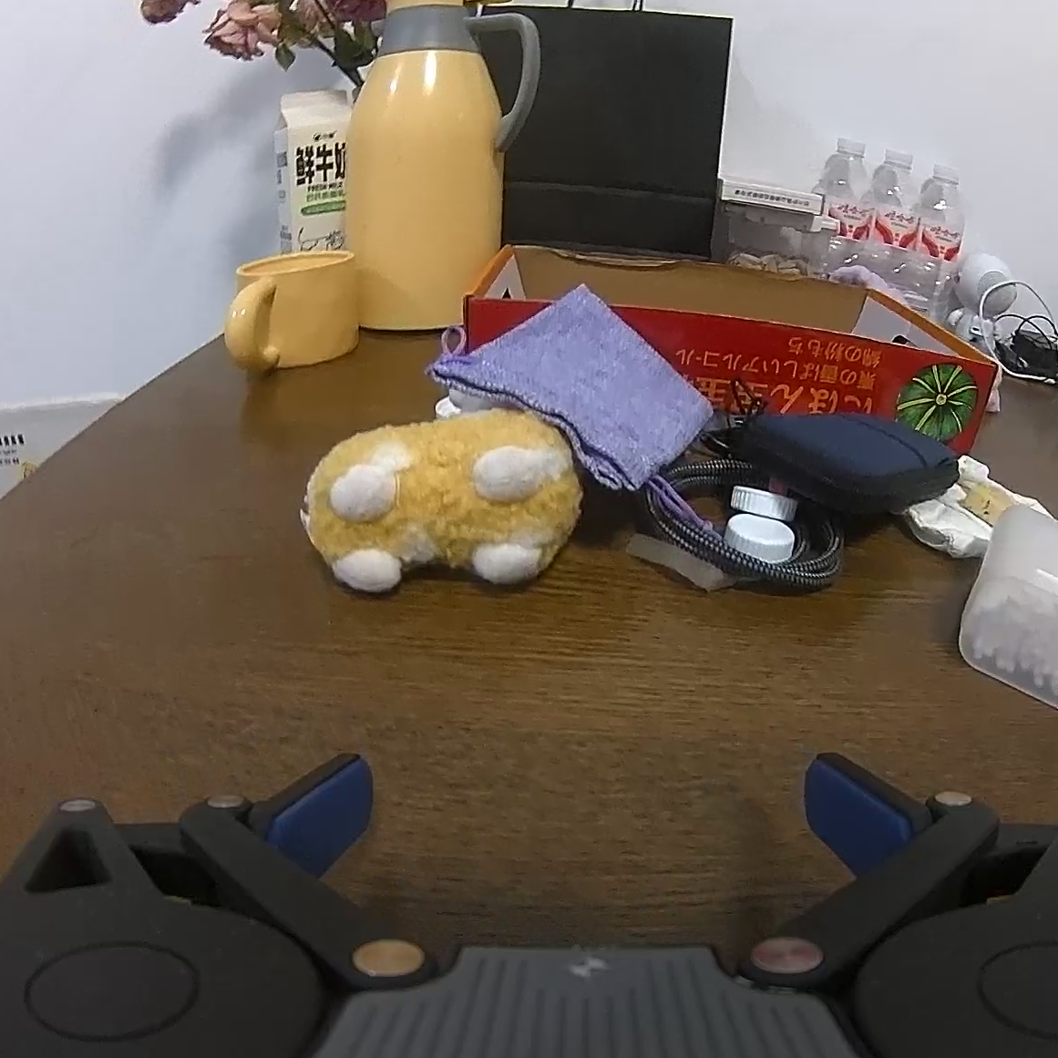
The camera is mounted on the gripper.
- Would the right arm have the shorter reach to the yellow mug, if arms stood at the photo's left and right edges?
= no
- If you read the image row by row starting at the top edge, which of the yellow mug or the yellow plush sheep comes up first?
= the yellow mug
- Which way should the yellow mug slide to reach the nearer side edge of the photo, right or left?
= left
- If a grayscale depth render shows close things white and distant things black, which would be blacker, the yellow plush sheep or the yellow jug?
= the yellow jug
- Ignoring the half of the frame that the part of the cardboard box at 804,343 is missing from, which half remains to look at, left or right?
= right
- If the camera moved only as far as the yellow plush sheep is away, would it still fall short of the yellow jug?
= yes
